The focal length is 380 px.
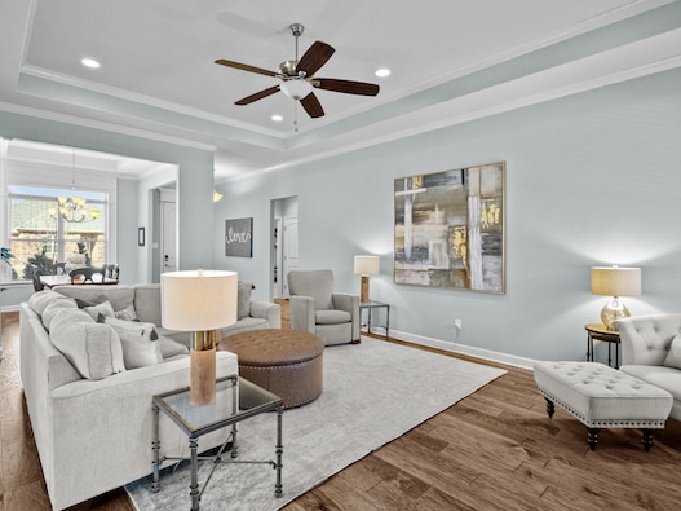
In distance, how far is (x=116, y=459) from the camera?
70.8 inches

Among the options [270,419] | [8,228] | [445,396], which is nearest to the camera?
[270,419]

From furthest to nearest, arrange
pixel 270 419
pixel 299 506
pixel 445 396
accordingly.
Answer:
1. pixel 445 396
2. pixel 270 419
3. pixel 299 506

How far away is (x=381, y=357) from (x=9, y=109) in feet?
16.1

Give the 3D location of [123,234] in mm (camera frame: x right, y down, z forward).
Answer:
(-4976, -475, 8370)

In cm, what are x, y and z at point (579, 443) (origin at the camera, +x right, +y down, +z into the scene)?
(156, 123, 258)

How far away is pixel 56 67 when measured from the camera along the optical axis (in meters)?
3.56

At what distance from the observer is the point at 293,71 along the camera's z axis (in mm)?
2749

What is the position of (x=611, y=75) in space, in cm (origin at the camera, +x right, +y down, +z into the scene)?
(244, -163, 351)

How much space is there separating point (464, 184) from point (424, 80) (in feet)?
4.13

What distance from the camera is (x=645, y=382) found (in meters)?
2.64

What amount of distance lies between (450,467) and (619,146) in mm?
3170

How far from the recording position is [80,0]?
2.59 m

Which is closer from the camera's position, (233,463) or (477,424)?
(233,463)

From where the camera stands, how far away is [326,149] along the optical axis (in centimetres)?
592

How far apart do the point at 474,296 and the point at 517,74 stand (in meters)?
2.37

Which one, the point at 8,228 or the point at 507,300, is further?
the point at 8,228

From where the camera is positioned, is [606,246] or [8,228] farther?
[8,228]

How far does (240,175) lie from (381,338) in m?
4.70

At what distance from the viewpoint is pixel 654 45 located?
9.83 ft

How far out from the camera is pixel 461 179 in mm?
4542

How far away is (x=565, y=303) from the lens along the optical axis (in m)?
3.87

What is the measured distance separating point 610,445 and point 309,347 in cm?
215
